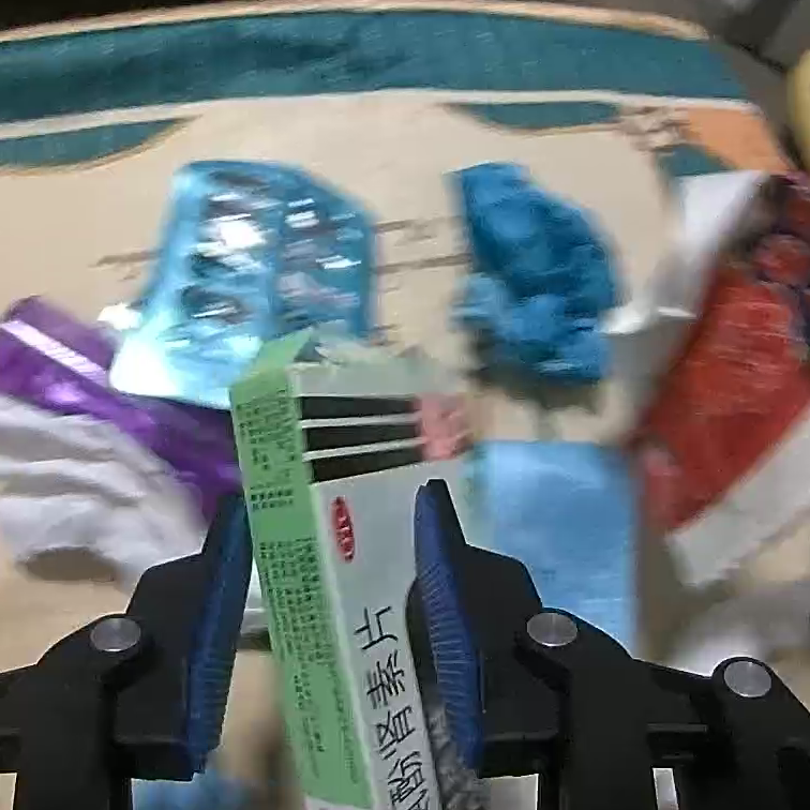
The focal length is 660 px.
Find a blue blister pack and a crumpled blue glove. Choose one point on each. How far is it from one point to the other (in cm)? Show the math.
Blue blister pack: at (263, 271), depth ~ 19.1 cm
Crumpled blue glove: at (536, 282), depth ~ 19.2 cm
Gap across the image ~ 8.2 cm
Depth gap = 19.2 - 19.1 = 0.1 cm
Straight-line distance = sqrt(gap across the image**2 + depth gap**2) = sqrt(8.2**2 + 0.1**2) = 8.2 cm
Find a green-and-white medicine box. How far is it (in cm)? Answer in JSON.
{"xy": [338, 657], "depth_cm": 9.6}
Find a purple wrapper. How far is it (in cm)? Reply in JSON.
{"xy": [91, 378], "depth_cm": 16.1}
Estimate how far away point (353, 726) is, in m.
0.093
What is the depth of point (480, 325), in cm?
19.8
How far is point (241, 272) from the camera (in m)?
0.188
